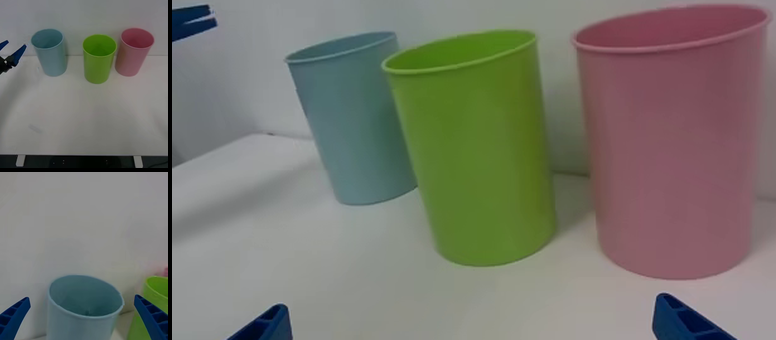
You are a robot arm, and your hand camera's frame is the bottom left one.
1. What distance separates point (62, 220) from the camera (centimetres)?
Estimated at 32.9 cm.
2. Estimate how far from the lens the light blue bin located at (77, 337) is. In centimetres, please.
Roughly 24.1 cm.
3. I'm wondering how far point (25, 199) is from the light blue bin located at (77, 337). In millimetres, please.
About 287 mm, straight-line.
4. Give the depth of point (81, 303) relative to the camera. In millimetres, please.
About 385 mm.
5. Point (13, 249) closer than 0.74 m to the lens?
Yep
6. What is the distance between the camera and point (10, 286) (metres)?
Around 0.328 m.
